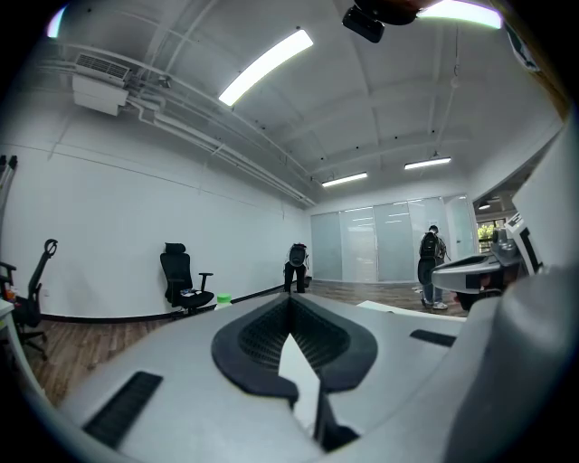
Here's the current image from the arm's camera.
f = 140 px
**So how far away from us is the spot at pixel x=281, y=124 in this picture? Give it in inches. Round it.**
About 104 inches from the camera.

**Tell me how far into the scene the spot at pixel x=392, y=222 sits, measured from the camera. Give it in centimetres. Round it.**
About 368 centimetres.

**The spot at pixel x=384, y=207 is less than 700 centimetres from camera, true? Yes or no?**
yes

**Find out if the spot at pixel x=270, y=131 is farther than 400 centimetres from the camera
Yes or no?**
no

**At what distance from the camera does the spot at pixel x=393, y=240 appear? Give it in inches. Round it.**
It's roughly 141 inches from the lens.

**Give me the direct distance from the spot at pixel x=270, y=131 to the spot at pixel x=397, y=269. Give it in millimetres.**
Just about 5153 millimetres.

